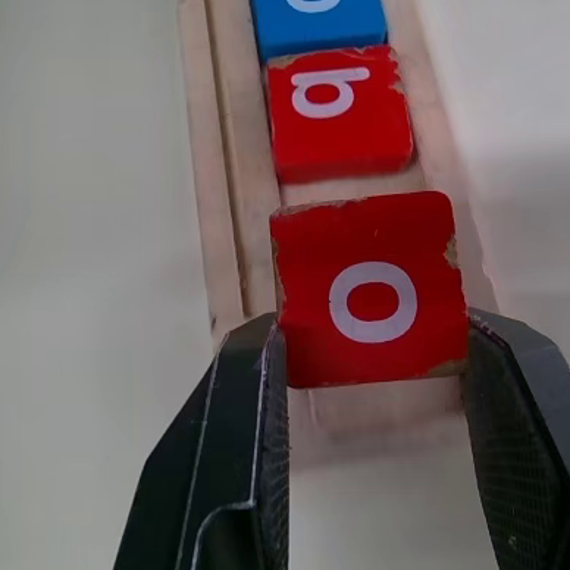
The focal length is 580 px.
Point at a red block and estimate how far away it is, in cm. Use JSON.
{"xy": [372, 301], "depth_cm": 9.4}
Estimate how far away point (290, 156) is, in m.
0.127
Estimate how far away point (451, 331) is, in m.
0.093
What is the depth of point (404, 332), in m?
0.093
